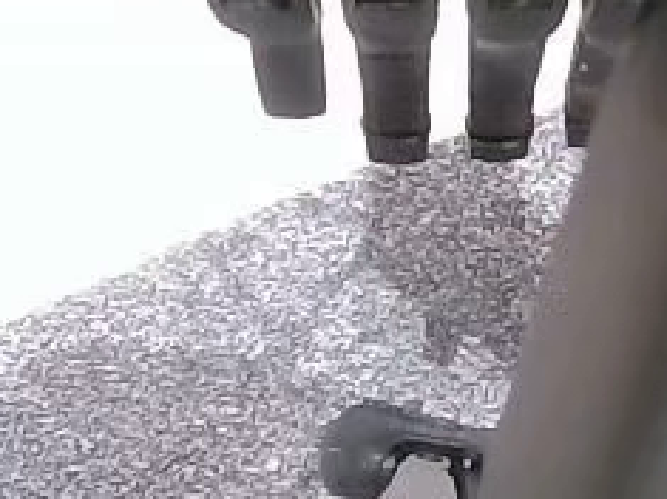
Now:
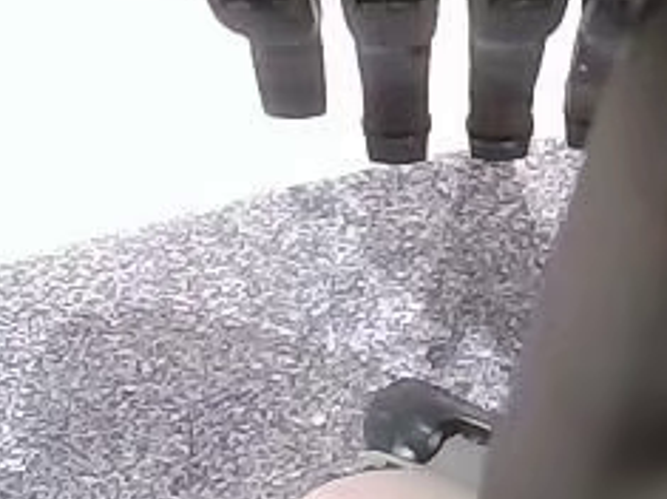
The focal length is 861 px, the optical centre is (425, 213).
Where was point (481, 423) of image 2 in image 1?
[436, 440]
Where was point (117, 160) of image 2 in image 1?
[21, 237]
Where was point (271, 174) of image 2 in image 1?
[181, 223]
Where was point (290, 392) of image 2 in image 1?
[239, 442]
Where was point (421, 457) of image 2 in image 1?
[374, 491]
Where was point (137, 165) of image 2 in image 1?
[42, 239]
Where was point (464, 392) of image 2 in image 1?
[416, 409]
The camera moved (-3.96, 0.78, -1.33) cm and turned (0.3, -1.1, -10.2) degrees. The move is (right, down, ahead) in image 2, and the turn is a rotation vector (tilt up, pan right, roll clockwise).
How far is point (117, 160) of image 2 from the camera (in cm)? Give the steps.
In image 1: (21, 237)
Lens distortion: small
Corrected for the turn = (21, 237) rotated by (-0.3, 1.1, 10.2) degrees = (43, 171)
Parallax in x = 43 - 117 = -74 px
Pixels from centre = 43 - 425 = -382 px
Depth = (focal length · move right - pixels from centre · move ahead) / parallax = (861 · (-3.96) - (-382) · (-1.33)) / (-74) = (-3409.56 - 508.06) / (-74) = -3917.62 / (-74) = 52.9 cm
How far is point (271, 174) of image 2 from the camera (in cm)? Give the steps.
In image 1: (181, 223)
Lens distortion: small
Corrected for the turn = (181, 223) rotated by (-0.3, 1.1, 10.2) degrees = (200, 186)
Parallax in x = 200 - 271 = -71 px
Pixels from centre = 200 - 425 = -225 px
Depth = (focal length · move right - pixels from centre · move ahead) / parallax = (861 · (-3.96) - (-225) · (-1.33)) / (-71) = (-3409.56 - 299.25) / (-71) = -3708.81 / (-71) = 52.2 cm
